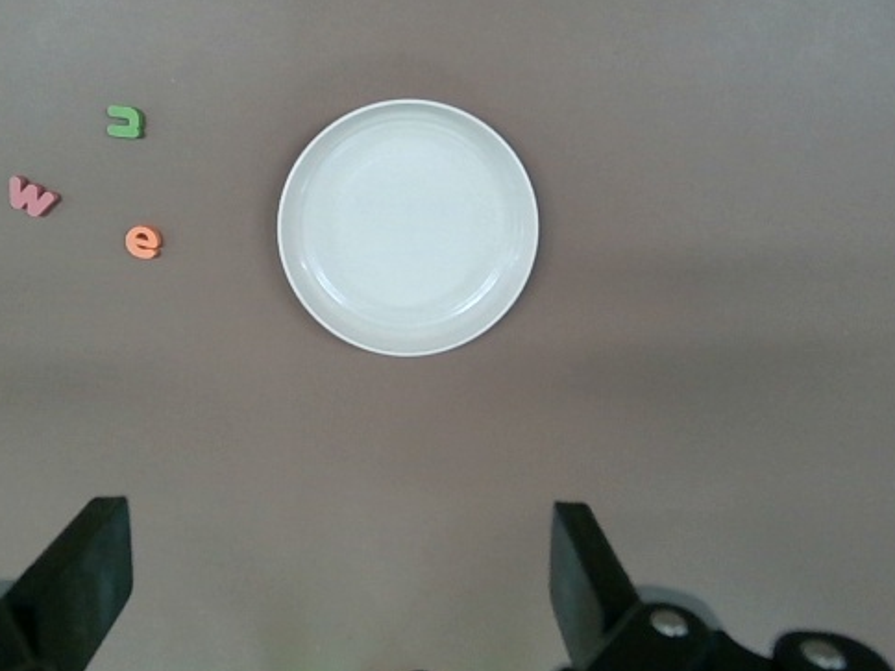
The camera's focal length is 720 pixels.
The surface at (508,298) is 2.0 cm above the table.
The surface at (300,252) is 1.6 cm above the table.
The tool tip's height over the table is 41.3 cm.
